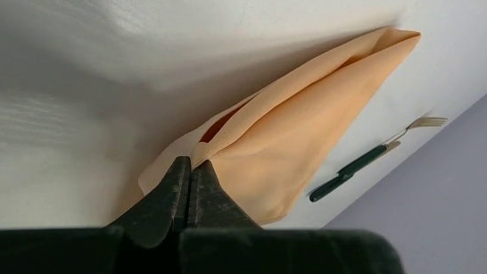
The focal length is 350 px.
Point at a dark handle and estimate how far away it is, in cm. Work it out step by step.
Position in the image: (334, 183)
Edges: (309, 199), (347, 174)
Apparent size = √((347 − 309)² + (199 − 174)²) = 45 px
Actual size ≈ 6.1 cm
Depth = focal length × actual size / apparent size = 350 × 6.1 / 45 = 47.4 cm
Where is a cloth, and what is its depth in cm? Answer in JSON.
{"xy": [265, 145], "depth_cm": 20.6}
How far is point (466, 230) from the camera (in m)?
0.696
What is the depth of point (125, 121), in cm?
15.7
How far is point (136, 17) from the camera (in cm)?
11.9
